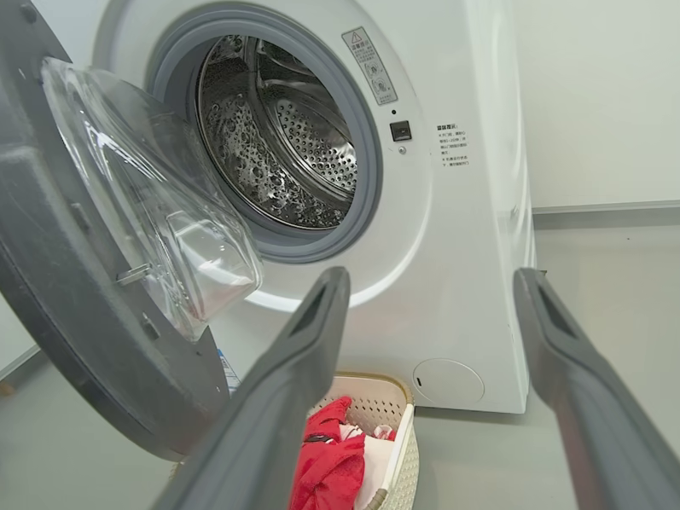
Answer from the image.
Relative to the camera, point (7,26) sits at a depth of 11.2 in.
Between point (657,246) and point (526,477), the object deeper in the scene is point (657,246).
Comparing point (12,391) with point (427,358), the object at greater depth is point (12,391).
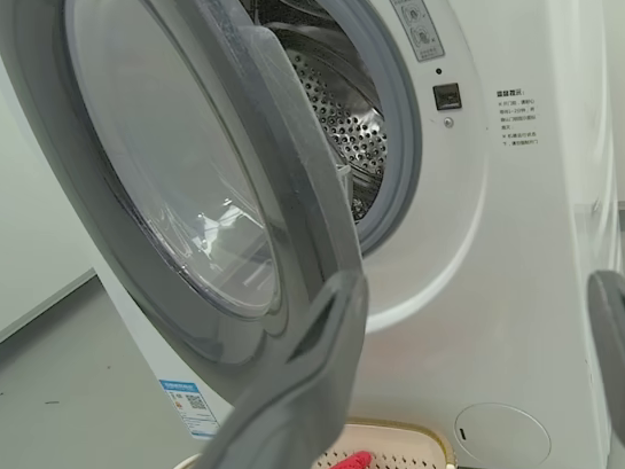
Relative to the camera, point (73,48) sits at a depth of 22.3 in.
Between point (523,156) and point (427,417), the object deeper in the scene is point (427,417).
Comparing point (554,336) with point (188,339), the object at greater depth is point (188,339).
